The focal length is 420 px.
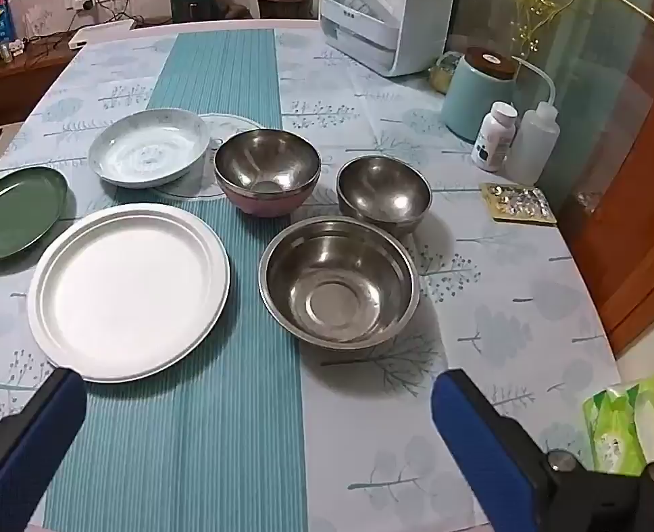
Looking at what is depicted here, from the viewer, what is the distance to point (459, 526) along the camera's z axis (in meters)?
0.295

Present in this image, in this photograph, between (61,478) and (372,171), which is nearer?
(61,478)

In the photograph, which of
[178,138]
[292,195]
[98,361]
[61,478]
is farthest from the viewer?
[178,138]

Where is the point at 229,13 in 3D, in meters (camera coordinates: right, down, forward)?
(-0.453, -1.287, 1.776)

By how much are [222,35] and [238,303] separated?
2.333 feet

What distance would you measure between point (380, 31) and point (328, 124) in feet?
0.773

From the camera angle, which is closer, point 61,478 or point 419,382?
point 61,478

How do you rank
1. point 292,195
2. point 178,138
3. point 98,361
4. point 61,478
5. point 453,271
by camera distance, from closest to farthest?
1. point 61,478
2. point 98,361
3. point 292,195
4. point 453,271
5. point 178,138

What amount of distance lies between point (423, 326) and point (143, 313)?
286mm

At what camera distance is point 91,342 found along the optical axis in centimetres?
35.5

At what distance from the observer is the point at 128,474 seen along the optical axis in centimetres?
28.9

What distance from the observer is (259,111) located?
24.59 inches

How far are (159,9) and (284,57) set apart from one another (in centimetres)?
161.7

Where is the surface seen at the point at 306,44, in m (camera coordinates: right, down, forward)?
(-0.031, -0.482, 0.811)

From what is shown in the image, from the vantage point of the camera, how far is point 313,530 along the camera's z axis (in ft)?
0.938

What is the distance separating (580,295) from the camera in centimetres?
46.3

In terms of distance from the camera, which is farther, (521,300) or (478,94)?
(478,94)

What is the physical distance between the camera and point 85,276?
401 millimetres

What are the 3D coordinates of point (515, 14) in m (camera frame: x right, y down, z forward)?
(0.385, -0.468, 0.628)

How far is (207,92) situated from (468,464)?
2.307 feet

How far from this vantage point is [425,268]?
1.515 ft

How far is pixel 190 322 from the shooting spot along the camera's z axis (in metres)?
0.378

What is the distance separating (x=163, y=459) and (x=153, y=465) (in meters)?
0.011
